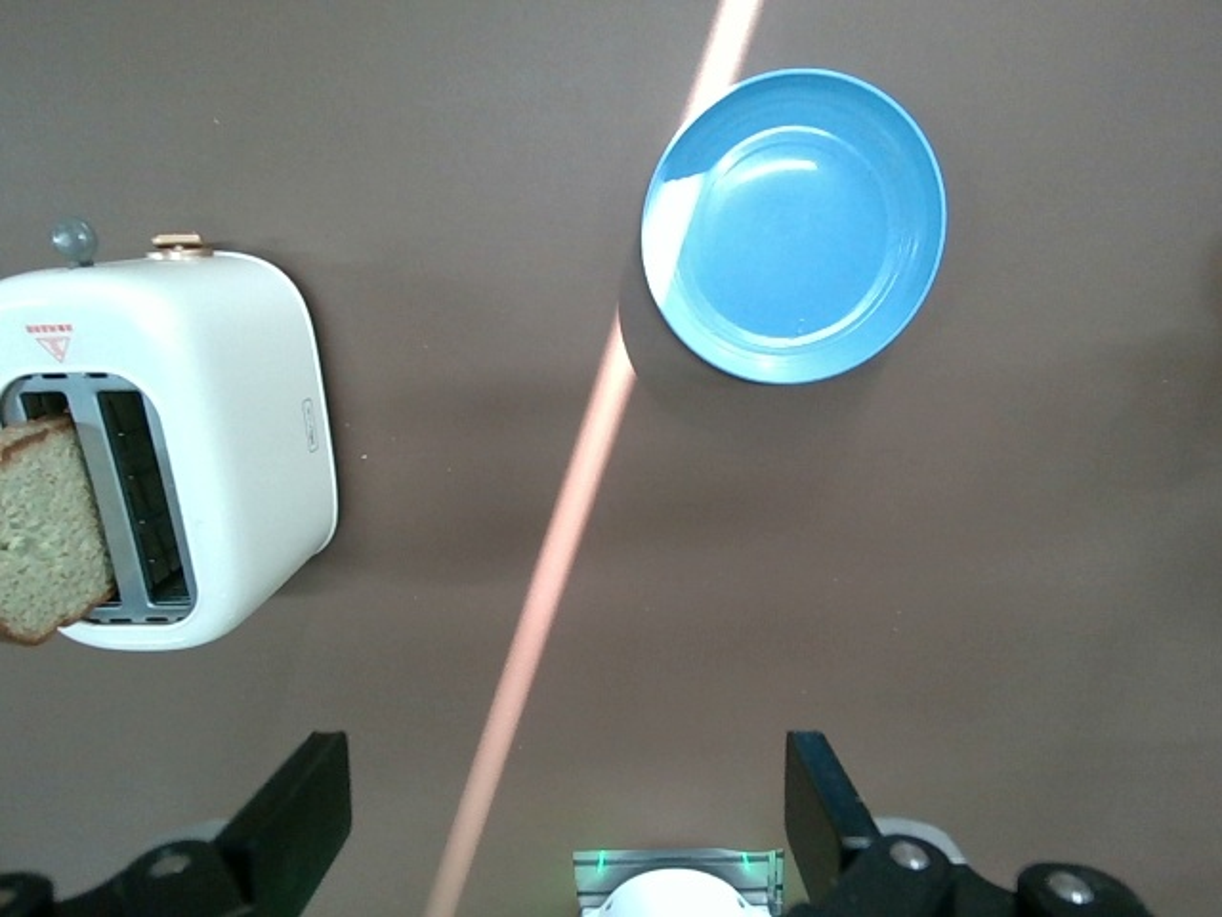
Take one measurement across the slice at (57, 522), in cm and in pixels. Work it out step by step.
Physical size ≈ 11.4 cm
Edge pixels: (57, 417), (57, 629)
Size in the image = 629 - 417 = 212 px
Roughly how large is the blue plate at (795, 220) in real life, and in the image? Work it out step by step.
Physical size ≈ 19.8 cm
Edge pixels: (682, 340), (907, 114)
Size in the image = √((907 - 682)² + (340 - 114)²) = 319 px
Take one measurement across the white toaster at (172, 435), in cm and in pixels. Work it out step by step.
Physical size ≈ 21.5 cm
Edge pixels: (125, 262), (226, 630)
Size in the image = √((226 - 125)² + (630 - 262)²) = 382 px
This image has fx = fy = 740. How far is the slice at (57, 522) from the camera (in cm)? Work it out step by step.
Distance from the camera = focal length × physical size / size in the image = 740 × 11.4 / 212 = 39.8 cm
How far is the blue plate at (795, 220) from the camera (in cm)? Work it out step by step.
Distance from the camera = focal length × physical size / size in the image = 740 × 19.8 / 319 = 45.9 cm
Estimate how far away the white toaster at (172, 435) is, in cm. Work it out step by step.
Distance from the camera = focal length × physical size / size in the image = 740 × 21.5 / 382 = 41.6 cm
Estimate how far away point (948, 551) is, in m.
0.58
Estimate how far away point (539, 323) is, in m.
0.53
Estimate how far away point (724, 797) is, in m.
0.66
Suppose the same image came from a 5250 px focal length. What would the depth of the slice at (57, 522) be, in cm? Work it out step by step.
Distance from the camera = focal length × physical size / size in the image = 5250 × 11.4 / 212 = 282.3 cm
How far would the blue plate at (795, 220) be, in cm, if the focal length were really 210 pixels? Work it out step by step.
Distance from the camera = focal length × physical size / size in the image = 210 × 19.8 / 319 = 13.0 cm
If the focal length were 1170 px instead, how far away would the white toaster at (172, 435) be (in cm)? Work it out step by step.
Distance from the camera = focal length × physical size / size in the image = 1170 × 21.5 / 382 = 65.9 cm
